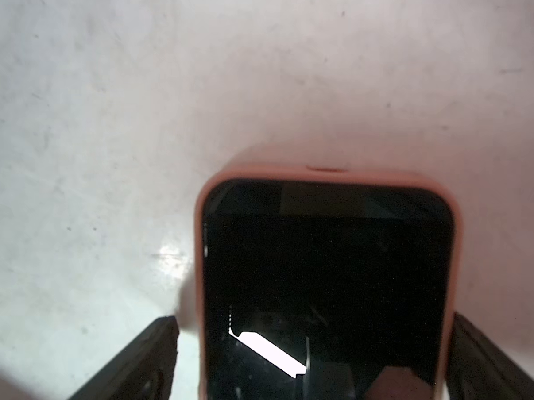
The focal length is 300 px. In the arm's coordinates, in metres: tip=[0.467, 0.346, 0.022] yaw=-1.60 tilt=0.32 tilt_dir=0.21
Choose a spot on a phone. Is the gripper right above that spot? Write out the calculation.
Phone: at (326, 274)
Spot straight below the gripper: (304, 338)
Error right in the image ≈ 0.006 m
Error up in the image ≈ 0.026 m
Image right, in the arm's axes = (cos(yaw), sin(yaw)) = (cos(-1.60), sin(-1.60)) = (-0.029, -1.000)
Image up, in the arm's axes = (-sin(yaw), cos(yaw)) = (1.000, -0.029)
Move = error right × image right + error up × image up = 0.006 × (-0.029, -1.000) + 0.026 × (1.000, -0.029) = (0.026, -0.007) m
Target = tip + move = (0.467, 0.346) + (0.026, -0.007) = (0.493, 0.339) m
Length of the move = √(0.026² + (-0.007)²) = 0.027 m
Lined up (within 0.02 m)? 0.027 ≥ 0.02, so no
